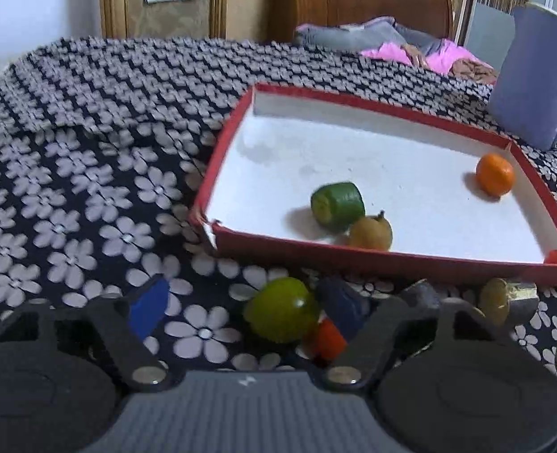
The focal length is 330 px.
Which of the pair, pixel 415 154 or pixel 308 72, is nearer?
pixel 415 154

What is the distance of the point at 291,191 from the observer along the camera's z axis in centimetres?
24.8

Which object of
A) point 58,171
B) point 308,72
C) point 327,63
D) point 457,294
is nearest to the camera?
point 457,294

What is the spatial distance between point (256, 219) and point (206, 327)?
84 mm

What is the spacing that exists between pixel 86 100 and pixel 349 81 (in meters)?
0.365

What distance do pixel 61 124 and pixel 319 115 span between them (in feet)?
0.852

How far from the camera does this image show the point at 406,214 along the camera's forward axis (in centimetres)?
24.7

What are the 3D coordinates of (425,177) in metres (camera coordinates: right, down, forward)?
(0.137, -0.043, 0.285)

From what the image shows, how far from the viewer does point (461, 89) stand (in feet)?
1.797

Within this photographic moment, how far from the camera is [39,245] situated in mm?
181

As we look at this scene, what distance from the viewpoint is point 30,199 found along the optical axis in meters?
0.207

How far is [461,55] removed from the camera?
1445 millimetres

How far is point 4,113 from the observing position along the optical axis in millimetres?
297

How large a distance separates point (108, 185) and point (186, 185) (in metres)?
0.063

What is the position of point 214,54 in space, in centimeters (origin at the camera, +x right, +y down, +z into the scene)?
(-9.9, -27.4, 47.6)

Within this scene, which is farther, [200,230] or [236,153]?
[236,153]

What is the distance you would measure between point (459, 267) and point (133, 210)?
0.215m

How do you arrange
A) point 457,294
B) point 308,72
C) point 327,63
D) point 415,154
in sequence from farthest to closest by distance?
point 327,63 → point 308,72 → point 415,154 → point 457,294

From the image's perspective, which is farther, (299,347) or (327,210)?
(327,210)

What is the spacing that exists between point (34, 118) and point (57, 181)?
0.149 m

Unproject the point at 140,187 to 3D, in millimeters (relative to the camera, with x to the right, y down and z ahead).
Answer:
(-101, -28, 230)

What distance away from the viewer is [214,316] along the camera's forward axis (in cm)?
17.2

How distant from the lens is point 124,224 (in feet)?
0.665
